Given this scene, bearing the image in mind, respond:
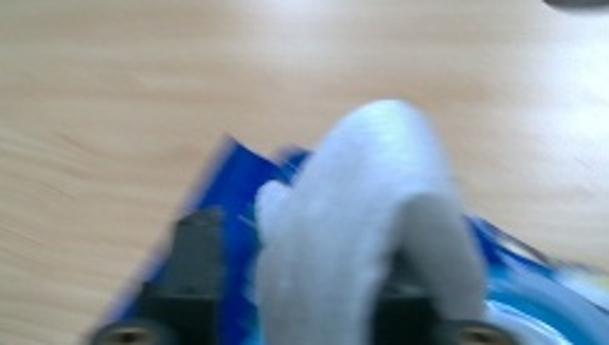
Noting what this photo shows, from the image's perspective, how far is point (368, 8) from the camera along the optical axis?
1.200ft

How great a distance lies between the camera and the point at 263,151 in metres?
0.273

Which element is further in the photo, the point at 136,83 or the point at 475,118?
the point at 136,83

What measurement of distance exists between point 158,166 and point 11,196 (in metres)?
0.086

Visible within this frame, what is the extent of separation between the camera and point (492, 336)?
73mm

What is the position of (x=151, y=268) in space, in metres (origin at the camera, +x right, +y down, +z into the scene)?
(-0.065, 0.041, 0.223)

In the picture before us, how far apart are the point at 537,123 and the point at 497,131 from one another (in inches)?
0.67

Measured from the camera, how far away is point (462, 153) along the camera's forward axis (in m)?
0.251

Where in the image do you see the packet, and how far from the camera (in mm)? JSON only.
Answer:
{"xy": [572, 331], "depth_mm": 169}

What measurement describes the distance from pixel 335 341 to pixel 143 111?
10.55 inches

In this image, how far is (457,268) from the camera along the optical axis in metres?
0.086

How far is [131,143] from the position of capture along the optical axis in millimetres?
296

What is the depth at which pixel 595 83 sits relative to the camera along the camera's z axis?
0.900 feet

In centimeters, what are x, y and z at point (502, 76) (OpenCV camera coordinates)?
(9.6, -4.7, 28.9)

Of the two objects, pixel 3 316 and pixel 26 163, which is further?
pixel 26 163

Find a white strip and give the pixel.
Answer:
[350,281]

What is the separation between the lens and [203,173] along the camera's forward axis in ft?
0.881

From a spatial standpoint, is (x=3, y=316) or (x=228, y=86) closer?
(x=3, y=316)

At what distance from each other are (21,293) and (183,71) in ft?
0.577
